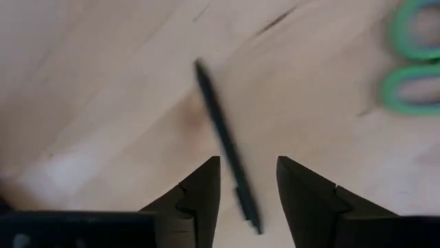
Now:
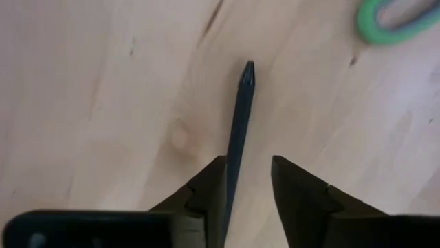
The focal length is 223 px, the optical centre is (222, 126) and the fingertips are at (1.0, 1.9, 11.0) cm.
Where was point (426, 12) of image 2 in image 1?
[437, 102]
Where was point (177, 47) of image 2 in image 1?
[232, 33]
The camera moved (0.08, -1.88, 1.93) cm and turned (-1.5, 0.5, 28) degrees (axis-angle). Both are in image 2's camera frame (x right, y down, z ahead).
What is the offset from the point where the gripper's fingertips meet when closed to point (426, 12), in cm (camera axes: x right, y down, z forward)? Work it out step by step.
In image 1: (437, 102)
Lens distortion: small
Corrected for the turn = (437, 102) rotated by (1.5, -0.5, -28) degrees = (398, -1)
Parallax in x = 398 - 426 = -28 px
Pixels from centre = 398 - 222 = 176 px
Depth = (focal length × move right - pixels from centre × move ahead) / parallax = (223 × 0.08 - 176 × 1.93) / (-28) = (17.84 - 339.68) / (-28) = -321.84 / (-28) = 11.5 cm
Right of the camera = (x - centre x) × depth / focal length = (426 - 222) × 11.5 / 223 = 10.5 cm
Down from the camera = (y - centre y) × depth / focal length = (12 - 126) × 11.5 / 223 = -5.9 cm
From the fingertips = (right, down, depth) - fingertips = (10.5, -5.9, 11.5) - (1.0, 1.9, 11.0) = (9.5, -7.8, 0.5) cm
Would closing now pinch that exact spot? no
